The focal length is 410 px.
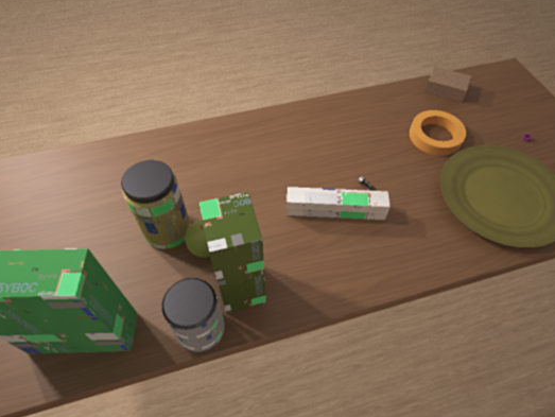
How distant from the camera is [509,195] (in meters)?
0.791

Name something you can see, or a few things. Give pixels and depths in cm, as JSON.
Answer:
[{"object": "box", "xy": [40, 299], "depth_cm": 45.9}, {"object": "jar", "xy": [156, 203], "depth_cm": 62.2}, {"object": "can", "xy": [193, 314], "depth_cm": 54.5}]

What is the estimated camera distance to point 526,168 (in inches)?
32.38

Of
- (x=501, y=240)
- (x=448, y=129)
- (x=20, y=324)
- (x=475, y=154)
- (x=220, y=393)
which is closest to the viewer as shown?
(x=20, y=324)

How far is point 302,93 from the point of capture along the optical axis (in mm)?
2349

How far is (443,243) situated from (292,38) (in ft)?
7.366

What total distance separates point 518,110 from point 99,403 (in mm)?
1544

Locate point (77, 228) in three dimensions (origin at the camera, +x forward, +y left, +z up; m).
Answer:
(0.751, 0.362, -0.037)

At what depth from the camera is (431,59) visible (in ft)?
8.308

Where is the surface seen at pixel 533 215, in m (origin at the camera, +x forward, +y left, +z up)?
(0.764, -0.476, -0.014)

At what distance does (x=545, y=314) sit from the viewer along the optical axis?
1603 millimetres

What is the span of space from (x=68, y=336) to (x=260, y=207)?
1.236 ft

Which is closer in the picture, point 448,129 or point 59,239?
point 59,239

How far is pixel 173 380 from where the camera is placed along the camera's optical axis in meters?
1.464

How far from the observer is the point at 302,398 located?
1.429 m

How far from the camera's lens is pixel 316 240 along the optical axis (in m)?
0.738

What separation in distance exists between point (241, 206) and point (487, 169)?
0.561 m

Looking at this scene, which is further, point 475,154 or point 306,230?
point 475,154
